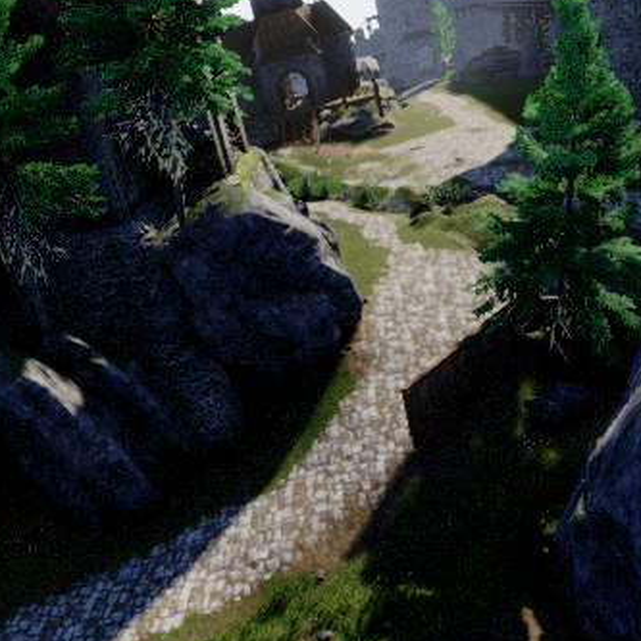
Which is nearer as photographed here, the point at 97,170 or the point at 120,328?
the point at 97,170

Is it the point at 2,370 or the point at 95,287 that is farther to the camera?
the point at 95,287

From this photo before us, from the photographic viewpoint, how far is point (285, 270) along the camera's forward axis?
19.2 m

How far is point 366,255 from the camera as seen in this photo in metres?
26.9

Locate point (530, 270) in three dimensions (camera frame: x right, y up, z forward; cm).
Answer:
(647, 169, 2013)

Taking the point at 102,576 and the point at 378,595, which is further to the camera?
the point at 102,576

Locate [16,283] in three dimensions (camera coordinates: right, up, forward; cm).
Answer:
(-1084, 134, 2077)

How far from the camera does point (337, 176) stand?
48.2m

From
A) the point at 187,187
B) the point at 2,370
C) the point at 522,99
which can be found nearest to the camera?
the point at 2,370

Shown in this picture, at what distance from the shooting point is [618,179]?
1777 centimetres

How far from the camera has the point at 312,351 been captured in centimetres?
2085

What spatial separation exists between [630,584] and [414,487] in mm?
5929

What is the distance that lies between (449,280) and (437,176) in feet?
66.1

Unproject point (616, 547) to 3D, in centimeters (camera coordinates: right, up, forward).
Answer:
(554, -423, 1290)

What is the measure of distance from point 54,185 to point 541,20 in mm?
62912

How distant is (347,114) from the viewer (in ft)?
179

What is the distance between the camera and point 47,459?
62.2ft

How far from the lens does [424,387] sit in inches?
711

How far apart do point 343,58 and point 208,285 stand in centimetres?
4798

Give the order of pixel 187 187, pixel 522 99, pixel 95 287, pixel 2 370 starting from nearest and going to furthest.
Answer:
pixel 2 370 → pixel 95 287 → pixel 187 187 → pixel 522 99

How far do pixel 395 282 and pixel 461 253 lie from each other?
3202 millimetres

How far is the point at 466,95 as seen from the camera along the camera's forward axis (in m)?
67.1

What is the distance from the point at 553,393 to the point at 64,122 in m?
16.0
